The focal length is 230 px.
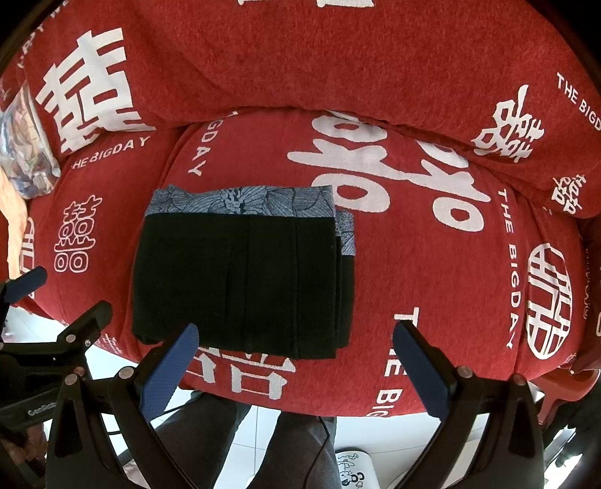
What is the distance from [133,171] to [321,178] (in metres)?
0.384

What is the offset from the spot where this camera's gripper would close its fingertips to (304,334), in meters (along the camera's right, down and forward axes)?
(0.008, 0.046, 0.105)

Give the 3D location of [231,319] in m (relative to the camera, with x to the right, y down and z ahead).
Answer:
(-0.072, 0.070, 0.246)

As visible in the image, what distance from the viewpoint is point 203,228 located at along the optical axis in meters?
0.258

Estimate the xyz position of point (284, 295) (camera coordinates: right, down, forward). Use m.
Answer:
(-0.012, 0.042, 0.244)

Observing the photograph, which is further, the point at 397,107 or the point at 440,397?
the point at 397,107

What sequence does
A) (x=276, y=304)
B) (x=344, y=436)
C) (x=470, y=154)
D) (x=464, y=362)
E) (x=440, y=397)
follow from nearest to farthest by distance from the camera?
1. (x=440, y=397)
2. (x=276, y=304)
3. (x=464, y=362)
4. (x=470, y=154)
5. (x=344, y=436)

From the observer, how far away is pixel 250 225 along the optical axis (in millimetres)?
260

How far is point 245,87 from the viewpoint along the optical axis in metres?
0.300

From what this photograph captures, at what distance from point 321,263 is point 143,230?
9.26 inches

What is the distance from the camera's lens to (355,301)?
30.5 cm

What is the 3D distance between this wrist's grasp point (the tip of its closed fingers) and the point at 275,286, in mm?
120

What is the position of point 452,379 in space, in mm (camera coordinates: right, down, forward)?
(56, 44, 60)

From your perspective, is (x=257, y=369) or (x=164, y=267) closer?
(x=164, y=267)

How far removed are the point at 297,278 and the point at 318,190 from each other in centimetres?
10.1

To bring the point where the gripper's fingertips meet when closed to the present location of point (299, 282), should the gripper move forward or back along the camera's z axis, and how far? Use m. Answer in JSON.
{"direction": "forward", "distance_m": 0.116}

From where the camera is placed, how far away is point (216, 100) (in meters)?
0.331

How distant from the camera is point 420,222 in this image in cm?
32.0

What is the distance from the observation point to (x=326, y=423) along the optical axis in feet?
1.248

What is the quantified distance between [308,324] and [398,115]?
342 mm

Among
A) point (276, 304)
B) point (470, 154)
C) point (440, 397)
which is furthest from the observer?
point (470, 154)

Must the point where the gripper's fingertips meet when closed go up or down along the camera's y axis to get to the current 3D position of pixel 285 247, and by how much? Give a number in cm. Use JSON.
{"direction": "up", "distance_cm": 4.6}

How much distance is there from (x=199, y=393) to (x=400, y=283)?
44.4 cm

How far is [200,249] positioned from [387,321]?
0.263 m

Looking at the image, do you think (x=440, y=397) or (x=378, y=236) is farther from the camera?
(x=378, y=236)

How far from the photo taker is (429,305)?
29.7 cm

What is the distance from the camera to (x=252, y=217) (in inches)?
10.30
